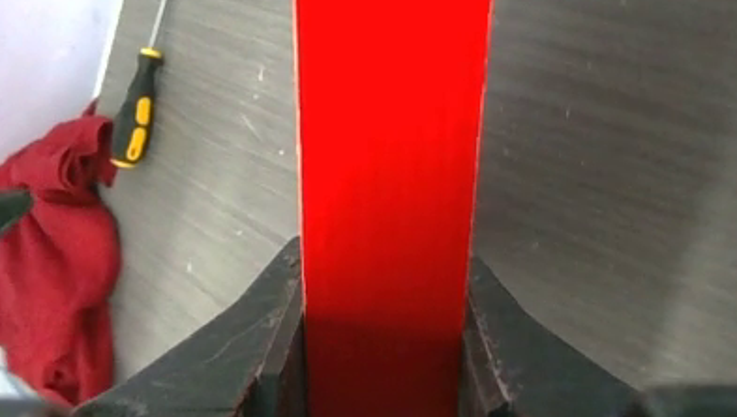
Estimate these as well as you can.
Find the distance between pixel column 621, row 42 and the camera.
Around 15.6 inches.
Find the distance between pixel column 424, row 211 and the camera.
Around 3.9 inches.
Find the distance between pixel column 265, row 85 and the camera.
Around 23.7 inches.
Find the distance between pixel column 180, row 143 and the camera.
Around 26.7 inches.
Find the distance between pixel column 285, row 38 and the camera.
Around 23.2 inches.
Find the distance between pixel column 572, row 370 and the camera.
Around 3.4 inches.
